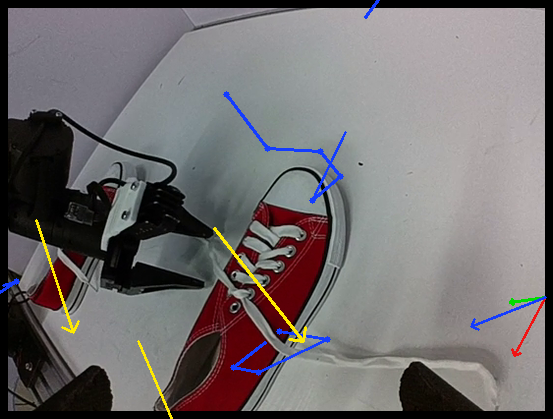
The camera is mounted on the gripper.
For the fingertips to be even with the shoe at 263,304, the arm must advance 0.132 m.
